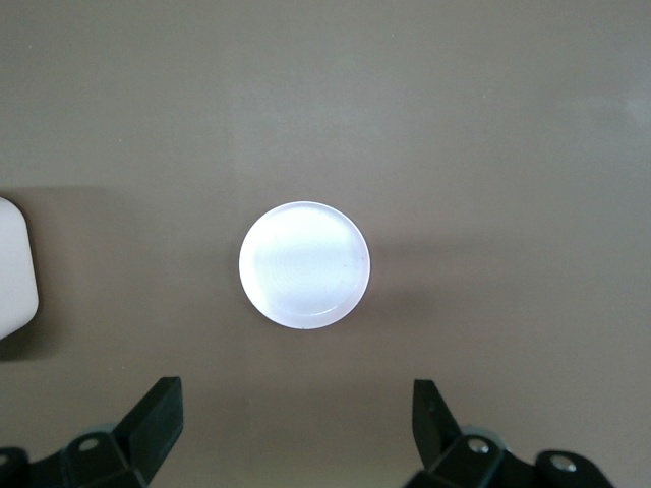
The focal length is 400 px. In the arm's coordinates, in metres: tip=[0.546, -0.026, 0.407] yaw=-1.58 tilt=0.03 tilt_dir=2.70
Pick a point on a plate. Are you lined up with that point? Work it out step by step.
Plate: at (303, 253)
Spot straight below the gripper: (320, 247)
Gap right in the image ~ -0.025 m
Gap up in the image ~ -0.009 m
Image right, in the arm's axes = (cos(yaw), sin(yaw)) = (cos(-1.58), sin(-1.58)) = (-0.009, -1.000)
Image up, in the arm's axes = (-sin(yaw), cos(yaw)) = (1.000, -0.009)
Move = gap right * image right + gap up * image up = -0.025 * (-0.009, -1.000) + (-0.009) * (1.000, -0.009) = (-0.009, 0.025) m
New position = tip + move = (0.546, -0.026) + (-0.009, 0.025) = (0.537, -0.001) m
Distance to move = sqrt((-0.009)**2 + 0.025**2) = 0.027 m
Lined up (within 0.02 m)? 0.027 >= 0.02, so no
